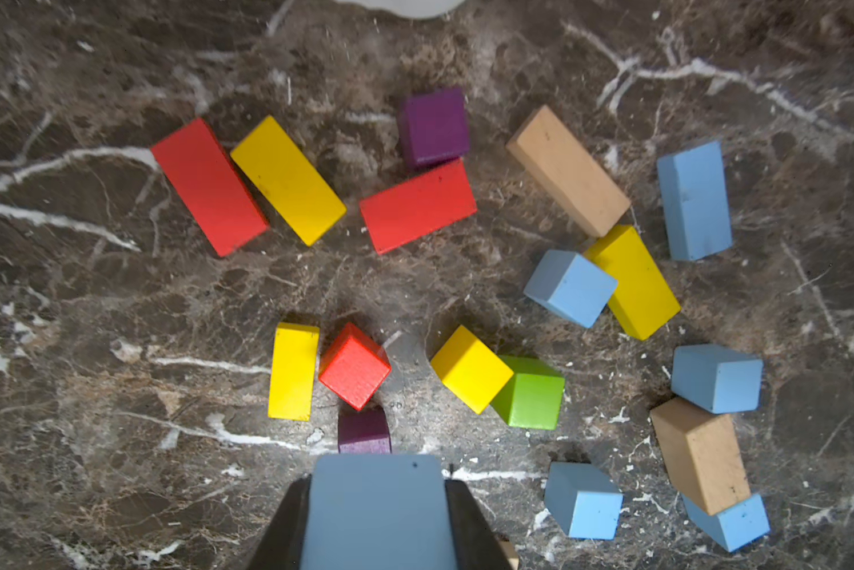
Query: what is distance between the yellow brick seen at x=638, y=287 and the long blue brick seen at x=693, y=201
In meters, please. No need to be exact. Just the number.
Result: 0.06
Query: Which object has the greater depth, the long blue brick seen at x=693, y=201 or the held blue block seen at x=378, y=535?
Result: long blue brick
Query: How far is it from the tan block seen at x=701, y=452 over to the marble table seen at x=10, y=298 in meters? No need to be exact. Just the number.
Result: 0.41
